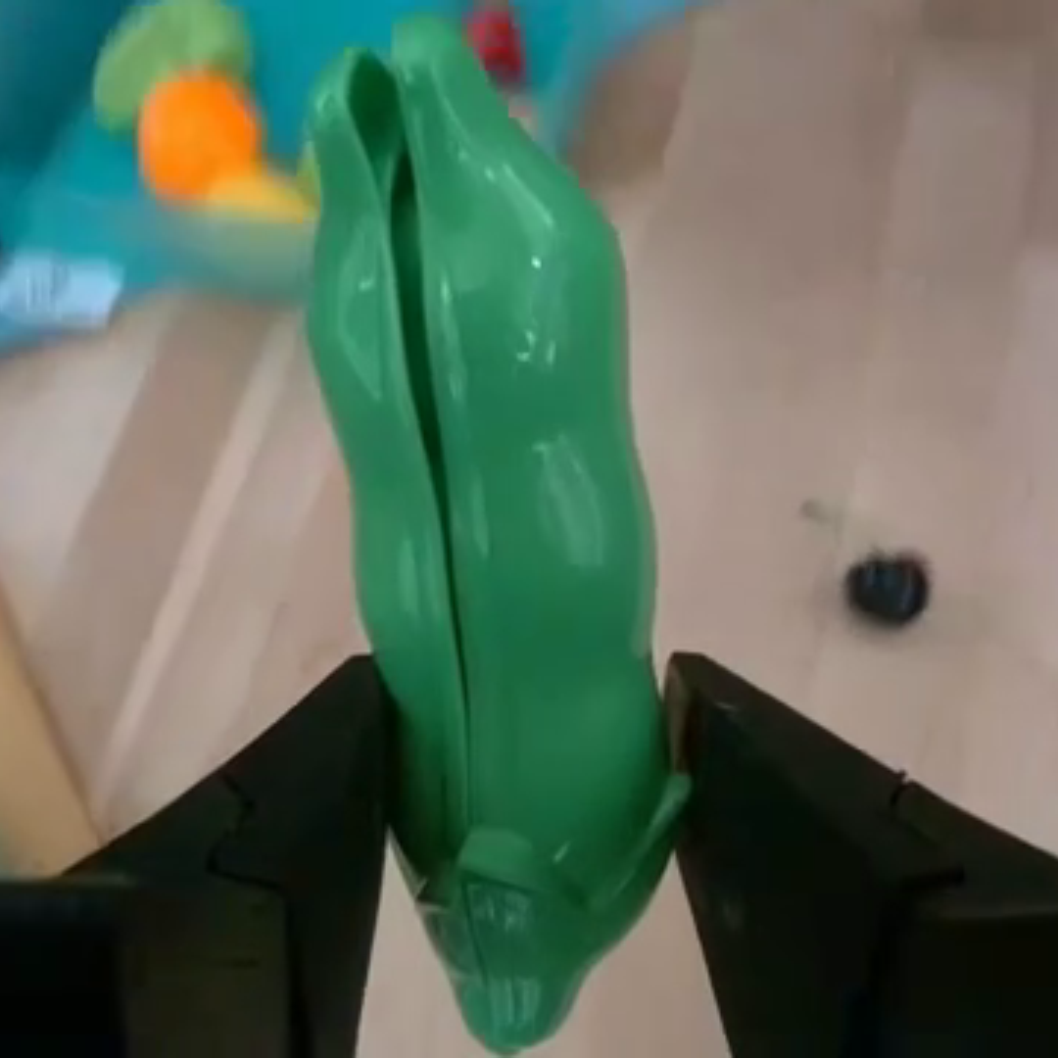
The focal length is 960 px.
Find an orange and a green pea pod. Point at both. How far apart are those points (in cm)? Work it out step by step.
Orange: at (198, 127), depth ≈ 37.8 cm
Green pea pod: at (468, 310), depth ≈ 7.6 cm
Gap across the image ≈ 17.7 cm
Depth gap = 37.8 − 7.6 = 30.2 cm
Distance = √(gap across the image² + depth gap²) = √(17.7² + 30.2²) = 35.0 cm
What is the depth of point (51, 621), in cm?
34.0
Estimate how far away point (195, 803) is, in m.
0.071
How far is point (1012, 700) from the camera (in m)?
0.297
